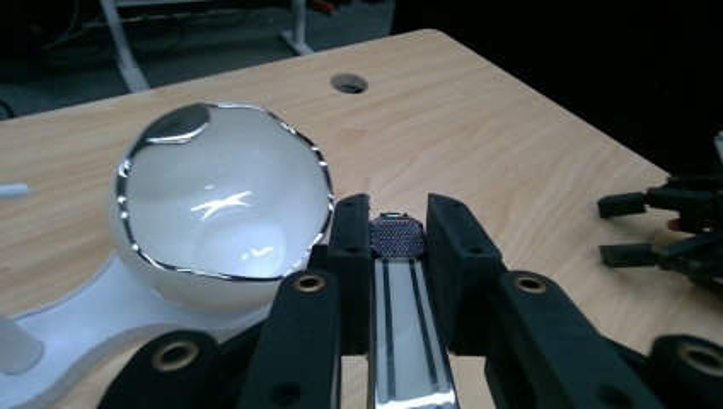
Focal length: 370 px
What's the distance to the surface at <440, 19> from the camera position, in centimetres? 121.0 cm from the camera.
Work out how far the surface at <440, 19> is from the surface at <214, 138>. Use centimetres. I get 116.5 cm.
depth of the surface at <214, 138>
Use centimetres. It's about 25.7 cm away.
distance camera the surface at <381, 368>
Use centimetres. Looks like 6.9 cm.
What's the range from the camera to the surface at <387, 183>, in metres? That's 0.374 m.
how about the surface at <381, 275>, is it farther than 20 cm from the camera Nope
